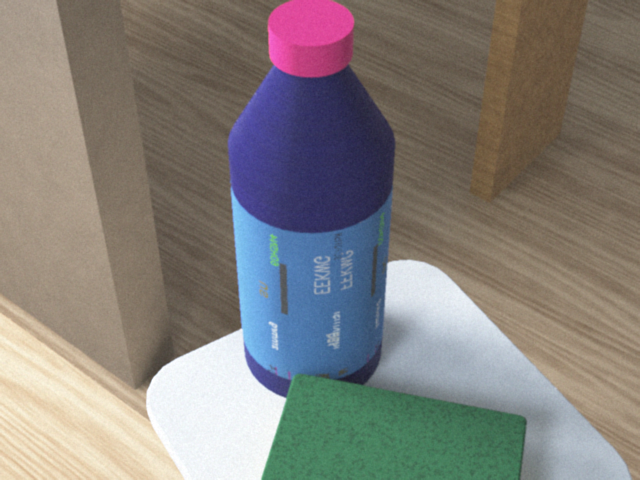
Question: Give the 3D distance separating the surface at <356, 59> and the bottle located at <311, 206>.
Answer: approx 210 cm

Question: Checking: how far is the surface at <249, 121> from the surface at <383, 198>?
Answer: They're about 6 cm apart.

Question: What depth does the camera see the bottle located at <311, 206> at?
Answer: 39 cm from the camera.

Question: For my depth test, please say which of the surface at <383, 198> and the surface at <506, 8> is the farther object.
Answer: The surface at <506, 8> lies farther out.

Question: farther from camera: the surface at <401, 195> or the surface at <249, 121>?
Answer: It's the surface at <401, 195>.

